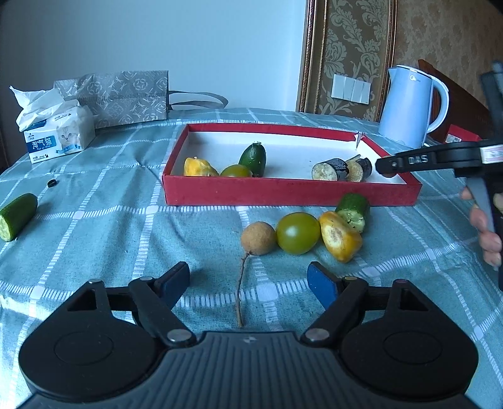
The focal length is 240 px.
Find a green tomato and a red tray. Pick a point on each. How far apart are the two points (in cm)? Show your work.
Green tomato: pixel (297, 230), depth ≈ 17.1 cm
Red tray: pixel (292, 148), depth ≈ 37.5 cm
Gap in the image plane ≈ 12.2 cm
Depth gap = 37.5 - 17.1 = 20.4 cm
Total distance = √(gap in the image plane² + depth gap²) = √(12.2² + 20.4²) = 23.8 cm
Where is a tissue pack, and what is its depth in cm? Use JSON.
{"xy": [67, 132], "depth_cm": 30.8}
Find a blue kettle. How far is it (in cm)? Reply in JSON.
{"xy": [406, 118], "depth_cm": 51.1}
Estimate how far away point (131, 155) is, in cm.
32.0
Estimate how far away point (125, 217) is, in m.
0.20
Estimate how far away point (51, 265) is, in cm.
14.5
